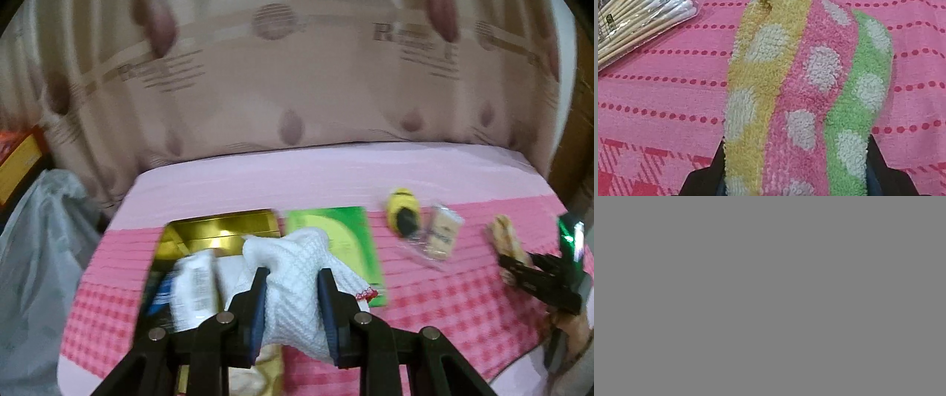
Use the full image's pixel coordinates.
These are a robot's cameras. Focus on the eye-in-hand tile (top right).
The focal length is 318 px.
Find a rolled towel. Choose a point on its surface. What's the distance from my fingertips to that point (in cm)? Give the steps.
Where the fingertips would meet: at (799, 150), depth ~ 12.9 cm
Rolled towel: at (803, 125), depth ~ 9.2 cm
Forward = object depth - fingertip depth = 9.2 - 12.9 = -3.7 cm
Right of the fingertips ~ 0.1 cm
Down from the fingertips ~ -1.8 cm
Straight-line distance = sqrt(forward**2 + right**2 + down**2) = sqrt((-3.7)**2 + 0.1**2 + (-1.8)**2) = 4.1 cm
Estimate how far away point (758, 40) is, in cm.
10.7
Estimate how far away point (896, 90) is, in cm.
14.0
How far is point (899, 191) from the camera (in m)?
0.08
